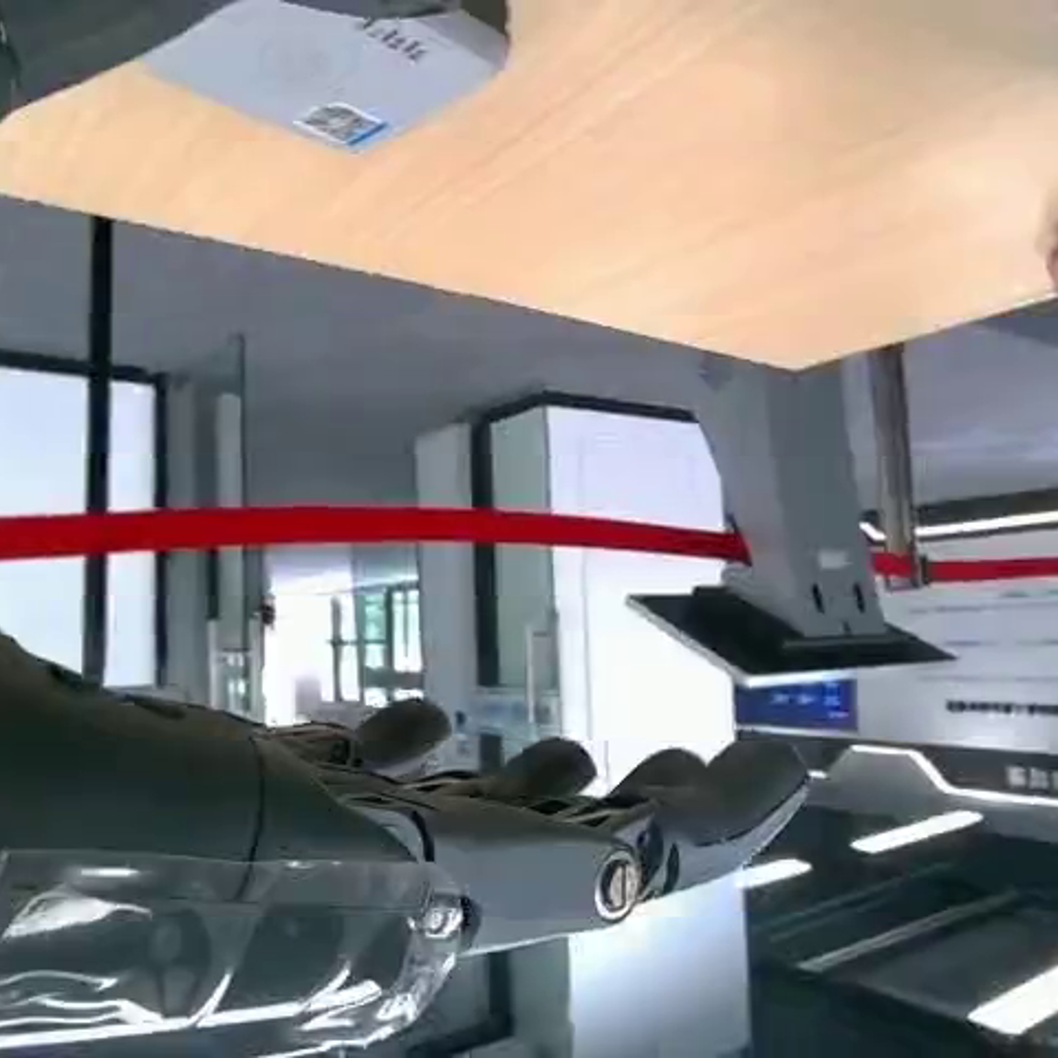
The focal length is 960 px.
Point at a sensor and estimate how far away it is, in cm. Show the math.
Pixel: (331, 54)
Endpoints: (146, 64), (480, 86)
Size in the image = sqrt((480 - 146)^2 + (86 - 64)^2) = 335 px
Physical size ≈ 10.5 cm
Depth = focal length * physical size / size in the image = 960 * 10.5 / 335 = 30.1 cm
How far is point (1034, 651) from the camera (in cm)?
779.6
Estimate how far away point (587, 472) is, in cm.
378.6
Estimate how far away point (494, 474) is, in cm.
406.5
